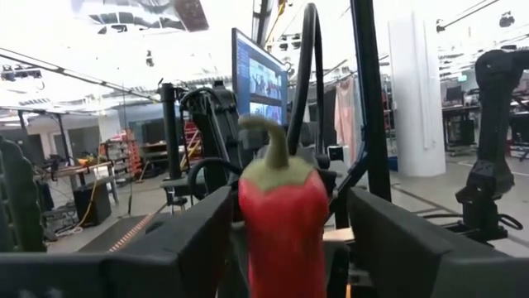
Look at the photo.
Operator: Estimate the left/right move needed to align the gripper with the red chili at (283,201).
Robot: left by 0.4 cm
